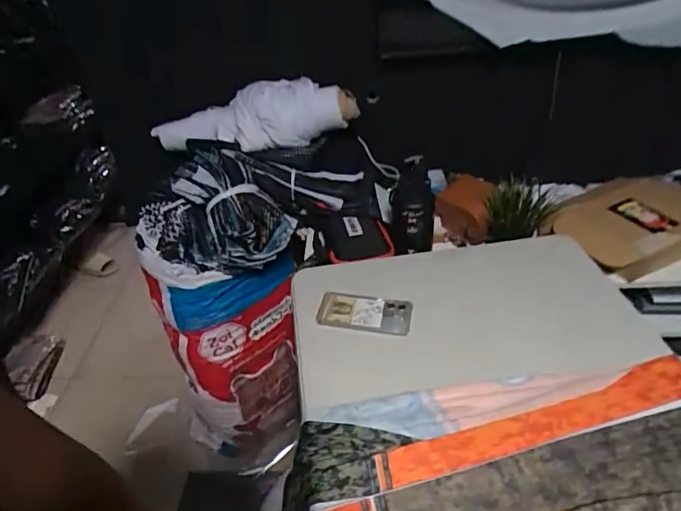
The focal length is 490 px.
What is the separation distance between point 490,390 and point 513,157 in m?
0.84

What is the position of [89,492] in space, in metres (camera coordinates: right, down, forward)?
(-0.184, 0.173, 0.355)

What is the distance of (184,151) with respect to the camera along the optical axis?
3.835 feet

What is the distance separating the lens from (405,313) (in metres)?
0.91

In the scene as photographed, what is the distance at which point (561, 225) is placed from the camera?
1165mm

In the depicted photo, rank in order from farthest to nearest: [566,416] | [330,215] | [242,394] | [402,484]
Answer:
[242,394] > [330,215] > [566,416] > [402,484]

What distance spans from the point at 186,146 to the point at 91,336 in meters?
1.23

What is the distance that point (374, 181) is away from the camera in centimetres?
119.8

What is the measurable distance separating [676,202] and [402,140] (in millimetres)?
664

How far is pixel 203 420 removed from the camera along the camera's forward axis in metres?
1.48

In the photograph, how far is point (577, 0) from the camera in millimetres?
1027

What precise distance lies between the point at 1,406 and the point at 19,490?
0.06 m

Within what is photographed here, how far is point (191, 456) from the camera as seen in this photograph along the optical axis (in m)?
1.56

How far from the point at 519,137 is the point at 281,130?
25.76 inches

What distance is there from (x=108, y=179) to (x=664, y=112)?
84.40 inches

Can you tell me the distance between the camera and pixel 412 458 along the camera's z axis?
0.68 metres

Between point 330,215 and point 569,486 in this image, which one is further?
point 330,215

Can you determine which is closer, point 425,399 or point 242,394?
point 425,399

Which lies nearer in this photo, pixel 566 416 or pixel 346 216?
pixel 566 416

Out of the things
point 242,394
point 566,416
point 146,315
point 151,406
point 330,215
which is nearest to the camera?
point 566,416

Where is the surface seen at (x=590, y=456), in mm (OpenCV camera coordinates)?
(338, 272, 684)

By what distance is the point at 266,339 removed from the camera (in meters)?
1.36

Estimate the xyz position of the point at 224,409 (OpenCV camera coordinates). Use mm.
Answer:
(-329, 434, 1381)
